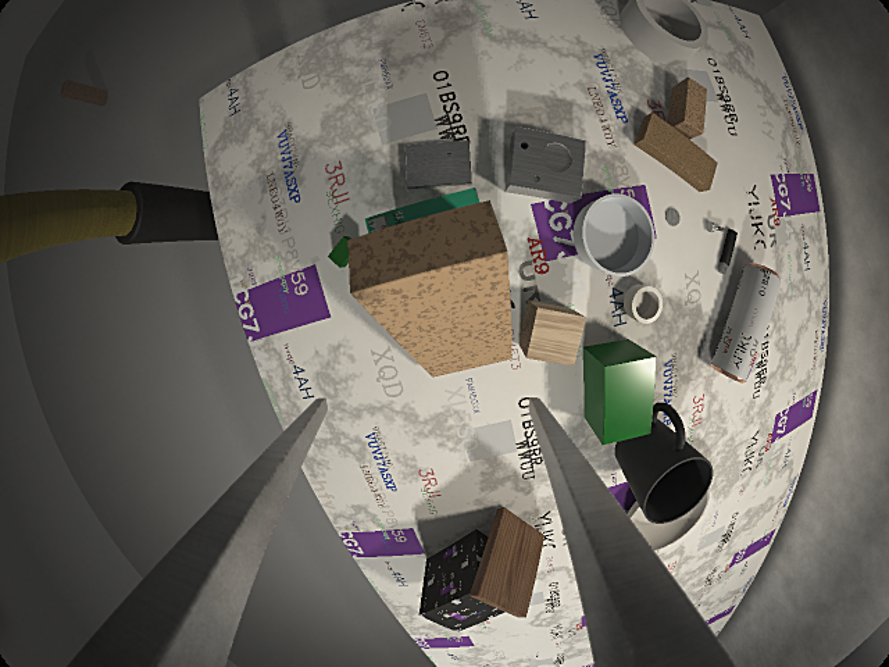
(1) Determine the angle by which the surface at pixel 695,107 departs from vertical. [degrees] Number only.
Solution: 90
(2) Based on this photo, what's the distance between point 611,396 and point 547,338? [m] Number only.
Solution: 0.08
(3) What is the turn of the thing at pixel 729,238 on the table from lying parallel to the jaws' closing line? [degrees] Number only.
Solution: 71
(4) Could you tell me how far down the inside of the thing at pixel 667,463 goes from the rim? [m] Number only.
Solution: 0.10
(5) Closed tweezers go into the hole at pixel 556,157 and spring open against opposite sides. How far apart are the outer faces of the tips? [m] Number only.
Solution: 0.03
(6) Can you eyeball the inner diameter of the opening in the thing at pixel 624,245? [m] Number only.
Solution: 0.07
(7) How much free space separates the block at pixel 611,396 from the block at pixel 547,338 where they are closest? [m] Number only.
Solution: 0.02
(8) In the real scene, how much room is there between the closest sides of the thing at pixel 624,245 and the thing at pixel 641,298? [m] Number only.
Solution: 0.02
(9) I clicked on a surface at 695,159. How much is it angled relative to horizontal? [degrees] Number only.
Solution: 0
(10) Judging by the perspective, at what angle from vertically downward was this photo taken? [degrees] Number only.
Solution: 14
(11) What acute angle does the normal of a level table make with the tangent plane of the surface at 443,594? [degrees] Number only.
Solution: 0
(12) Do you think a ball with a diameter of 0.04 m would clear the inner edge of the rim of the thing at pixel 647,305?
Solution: no
